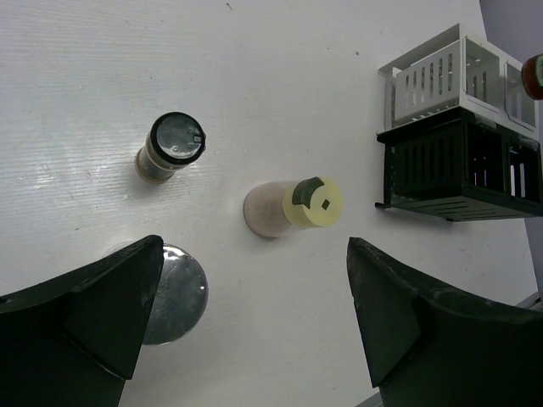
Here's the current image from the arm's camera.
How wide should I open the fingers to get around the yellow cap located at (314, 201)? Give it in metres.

Close to 0.057 metres.

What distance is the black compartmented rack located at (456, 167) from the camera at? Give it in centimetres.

The black compartmented rack located at (456, 167) sits about 38.5 centimetres away.

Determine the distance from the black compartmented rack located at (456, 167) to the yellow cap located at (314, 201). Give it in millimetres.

It's about 202 millimetres.

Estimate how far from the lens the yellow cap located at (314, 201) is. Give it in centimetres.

Roughly 30.1 centimetres.

